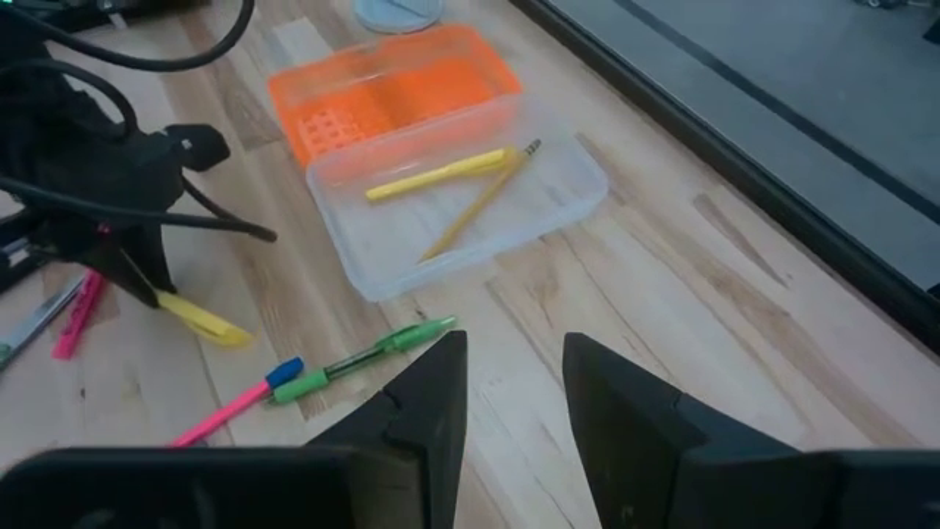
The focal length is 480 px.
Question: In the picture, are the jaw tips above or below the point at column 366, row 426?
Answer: above

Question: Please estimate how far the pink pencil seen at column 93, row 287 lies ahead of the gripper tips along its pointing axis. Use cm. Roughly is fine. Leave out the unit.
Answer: 23

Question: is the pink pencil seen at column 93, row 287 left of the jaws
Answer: yes

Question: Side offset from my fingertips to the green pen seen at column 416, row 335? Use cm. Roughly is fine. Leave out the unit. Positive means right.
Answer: -5

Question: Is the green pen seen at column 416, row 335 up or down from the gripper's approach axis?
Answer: down

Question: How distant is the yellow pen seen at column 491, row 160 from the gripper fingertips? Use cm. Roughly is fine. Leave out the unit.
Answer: 33

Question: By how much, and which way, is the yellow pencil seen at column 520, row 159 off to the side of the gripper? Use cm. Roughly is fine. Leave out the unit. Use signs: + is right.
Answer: +3

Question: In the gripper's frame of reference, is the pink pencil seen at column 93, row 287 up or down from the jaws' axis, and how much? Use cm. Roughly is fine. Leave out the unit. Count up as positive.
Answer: -8

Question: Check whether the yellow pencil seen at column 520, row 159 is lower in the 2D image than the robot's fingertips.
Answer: no

